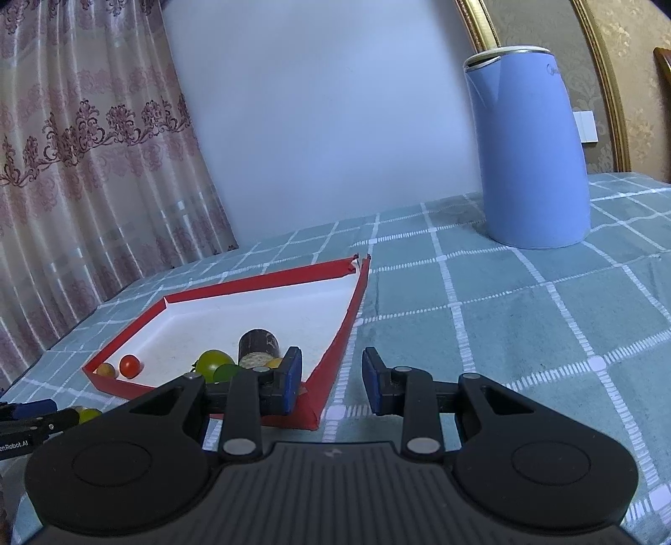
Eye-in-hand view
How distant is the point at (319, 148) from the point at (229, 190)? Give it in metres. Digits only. 0.508
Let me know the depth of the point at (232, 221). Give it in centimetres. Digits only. 141.6
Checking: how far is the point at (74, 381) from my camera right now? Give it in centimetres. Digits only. 33.2
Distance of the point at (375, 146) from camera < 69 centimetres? No.
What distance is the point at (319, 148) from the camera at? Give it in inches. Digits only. 42.0
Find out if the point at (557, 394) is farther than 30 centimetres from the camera No.
